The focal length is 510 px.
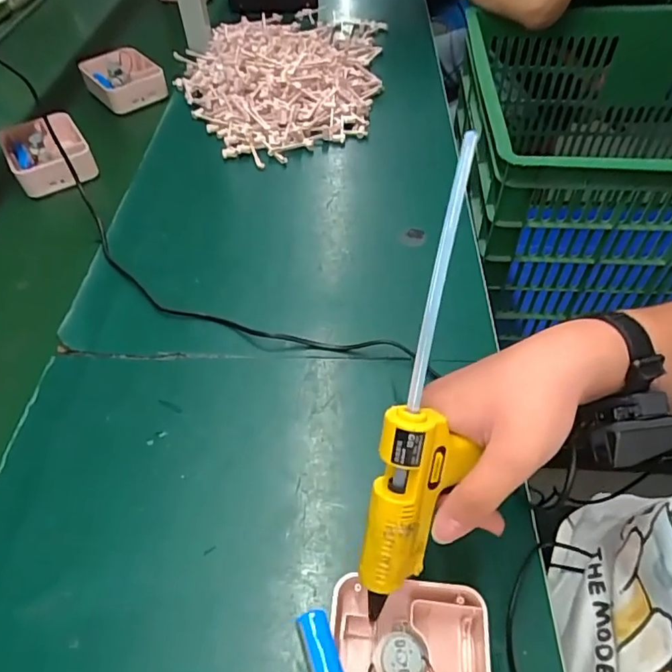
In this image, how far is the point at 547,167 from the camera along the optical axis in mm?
587

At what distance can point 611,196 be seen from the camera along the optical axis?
614 millimetres

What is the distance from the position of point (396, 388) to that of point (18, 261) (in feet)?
1.509

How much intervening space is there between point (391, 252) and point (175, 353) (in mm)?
269

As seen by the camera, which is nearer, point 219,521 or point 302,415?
point 219,521

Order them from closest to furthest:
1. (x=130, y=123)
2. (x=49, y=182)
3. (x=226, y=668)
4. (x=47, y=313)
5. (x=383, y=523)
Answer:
(x=383, y=523) < (x=226, y=668) < (x=47, y=313) < (x=49, y=182) < (x=130, y=123)

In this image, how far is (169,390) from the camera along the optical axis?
1.585ft

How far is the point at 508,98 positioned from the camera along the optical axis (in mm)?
1001

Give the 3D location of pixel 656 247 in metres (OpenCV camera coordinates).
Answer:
(0.424, -0.117, 0.677)

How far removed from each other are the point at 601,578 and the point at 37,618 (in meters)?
0.411

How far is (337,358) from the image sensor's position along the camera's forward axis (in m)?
0.501

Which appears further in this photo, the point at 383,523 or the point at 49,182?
the point at 49,182

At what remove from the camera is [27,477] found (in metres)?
0.425

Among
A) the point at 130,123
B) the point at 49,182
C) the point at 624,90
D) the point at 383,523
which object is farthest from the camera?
the point at 624,90

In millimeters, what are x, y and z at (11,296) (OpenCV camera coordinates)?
(-361, -43, 573)

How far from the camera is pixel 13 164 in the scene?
693 mm

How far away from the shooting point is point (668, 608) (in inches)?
12.31

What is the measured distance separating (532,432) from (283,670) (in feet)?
0.747

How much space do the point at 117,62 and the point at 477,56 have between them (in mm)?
584

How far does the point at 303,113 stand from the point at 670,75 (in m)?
0.689

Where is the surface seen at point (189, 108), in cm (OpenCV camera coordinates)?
(-22.9, -35.4, 80.3)

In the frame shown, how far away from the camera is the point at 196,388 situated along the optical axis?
1.595 ft

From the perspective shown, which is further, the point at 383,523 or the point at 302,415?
the point at 302,415
